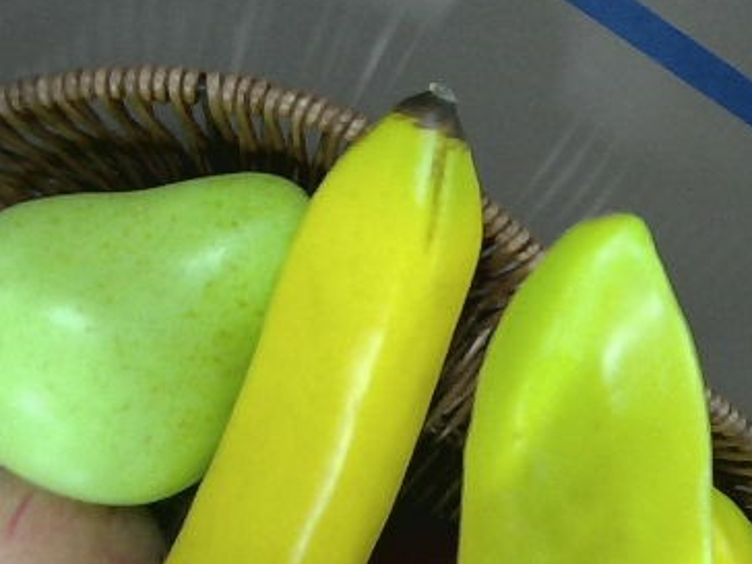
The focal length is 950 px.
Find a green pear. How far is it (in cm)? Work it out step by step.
Pixel: (89, 323)
Edge pixels: (30, 480), (135, 190)
Size in the image = √((135 - 30)² + (480 - 190)²) = 308 px
Actual size ≈ 6.5 cm
Distance = focal length · actual size / size in the image = 950 · 6.5 / 308 = 20.0 cm
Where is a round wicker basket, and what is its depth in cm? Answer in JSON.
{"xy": [108, 127], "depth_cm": 22.6}
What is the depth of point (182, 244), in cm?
20.8
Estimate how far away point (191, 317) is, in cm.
20.5
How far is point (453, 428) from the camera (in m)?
0.259
